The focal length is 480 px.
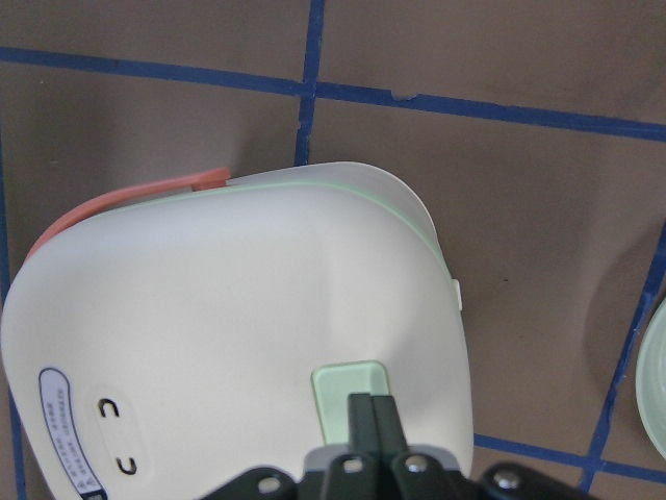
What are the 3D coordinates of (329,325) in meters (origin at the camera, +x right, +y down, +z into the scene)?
(-0.003, 0.026, 0.160)

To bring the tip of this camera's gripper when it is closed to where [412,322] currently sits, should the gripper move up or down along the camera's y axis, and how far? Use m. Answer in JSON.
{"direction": "up", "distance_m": 0.035}

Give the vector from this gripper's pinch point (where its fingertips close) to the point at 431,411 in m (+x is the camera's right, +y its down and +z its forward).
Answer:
(0.021, -0.002, 0.008)

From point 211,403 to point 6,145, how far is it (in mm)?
315

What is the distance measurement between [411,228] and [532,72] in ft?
0.592

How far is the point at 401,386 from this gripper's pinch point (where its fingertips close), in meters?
0.017

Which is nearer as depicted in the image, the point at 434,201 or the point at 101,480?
the point at 101,480

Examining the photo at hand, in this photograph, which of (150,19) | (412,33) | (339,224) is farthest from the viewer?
(150,19)

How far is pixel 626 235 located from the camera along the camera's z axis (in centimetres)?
31.1

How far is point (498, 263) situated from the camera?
1.078ft

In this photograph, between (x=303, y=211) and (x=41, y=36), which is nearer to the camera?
(x=303, y=211)

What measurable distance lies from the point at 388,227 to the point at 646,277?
23.7cm

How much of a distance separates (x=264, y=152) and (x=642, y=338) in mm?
288

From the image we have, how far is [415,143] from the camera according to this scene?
317 mm

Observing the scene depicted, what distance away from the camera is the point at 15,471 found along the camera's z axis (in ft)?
1.498

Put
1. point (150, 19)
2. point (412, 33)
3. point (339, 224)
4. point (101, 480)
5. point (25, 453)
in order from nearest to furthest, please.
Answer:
point (339, 224) < point (101, 480) < point (412, 33) < point (150, 19) < point (25, 453)

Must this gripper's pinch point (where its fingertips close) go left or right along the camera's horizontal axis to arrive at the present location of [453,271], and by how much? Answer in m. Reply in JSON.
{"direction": "right", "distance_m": 0.069}

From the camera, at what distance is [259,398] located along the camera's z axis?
0.169 metres

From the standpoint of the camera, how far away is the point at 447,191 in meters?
0.321

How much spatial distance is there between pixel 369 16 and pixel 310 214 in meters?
0.193

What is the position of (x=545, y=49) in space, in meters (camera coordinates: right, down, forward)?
(0.125, -0.119, 0.290)

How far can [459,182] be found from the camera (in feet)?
1.046

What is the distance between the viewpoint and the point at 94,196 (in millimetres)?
365

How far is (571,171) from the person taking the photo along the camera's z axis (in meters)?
0.306

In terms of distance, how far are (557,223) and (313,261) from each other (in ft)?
0.718

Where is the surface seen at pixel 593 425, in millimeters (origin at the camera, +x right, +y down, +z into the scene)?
(185, 130, 348)

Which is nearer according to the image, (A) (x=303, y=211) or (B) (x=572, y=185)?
(A) (x=303, y=211)
